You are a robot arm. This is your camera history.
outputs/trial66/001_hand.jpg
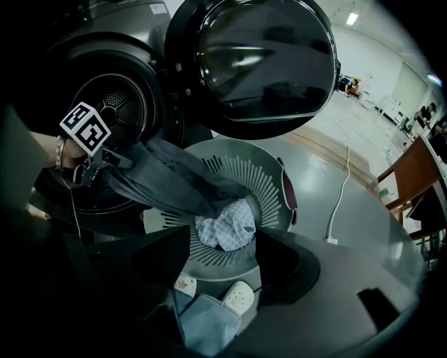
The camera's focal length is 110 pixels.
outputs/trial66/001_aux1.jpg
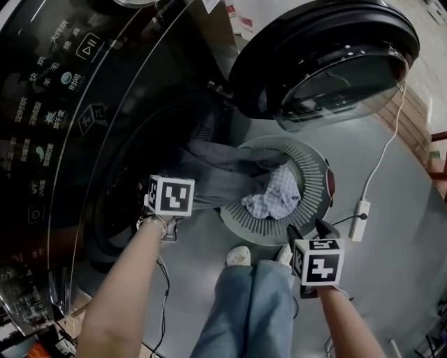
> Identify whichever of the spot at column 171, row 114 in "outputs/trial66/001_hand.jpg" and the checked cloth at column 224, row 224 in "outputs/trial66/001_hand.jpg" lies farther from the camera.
The checked cloth at column 224, row 224 in "outputs/trial66/001_hand.jpg".
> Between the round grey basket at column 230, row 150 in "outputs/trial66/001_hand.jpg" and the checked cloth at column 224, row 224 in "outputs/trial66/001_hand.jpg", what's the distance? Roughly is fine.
10 in.
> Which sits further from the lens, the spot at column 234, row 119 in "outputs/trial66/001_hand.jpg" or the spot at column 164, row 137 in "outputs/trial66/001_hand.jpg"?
The spot at column 164, row 137 in "outputs/trial66/001_hand.jpg".
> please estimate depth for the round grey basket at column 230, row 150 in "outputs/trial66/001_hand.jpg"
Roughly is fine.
12 in.
